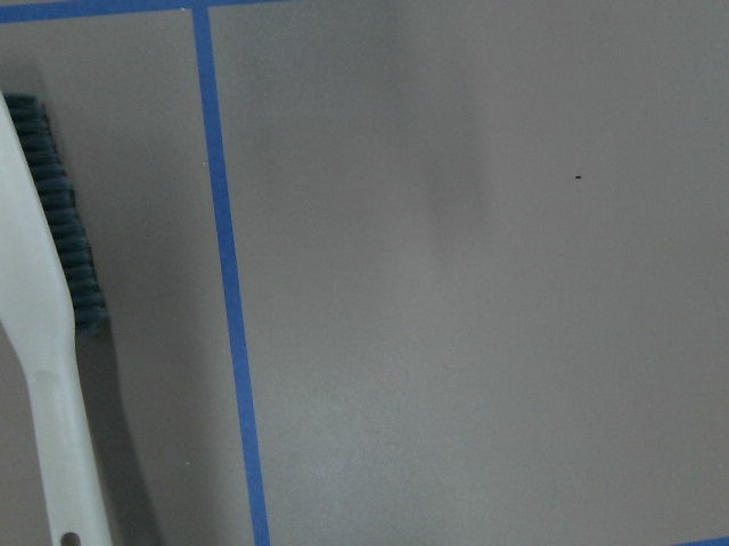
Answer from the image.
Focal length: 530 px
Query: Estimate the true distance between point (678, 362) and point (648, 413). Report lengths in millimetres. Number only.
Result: 41
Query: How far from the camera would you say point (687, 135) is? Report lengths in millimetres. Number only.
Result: 351
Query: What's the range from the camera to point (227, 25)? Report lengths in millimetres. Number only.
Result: 325
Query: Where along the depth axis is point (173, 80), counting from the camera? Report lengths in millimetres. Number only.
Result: 324
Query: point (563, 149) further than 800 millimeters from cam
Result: no
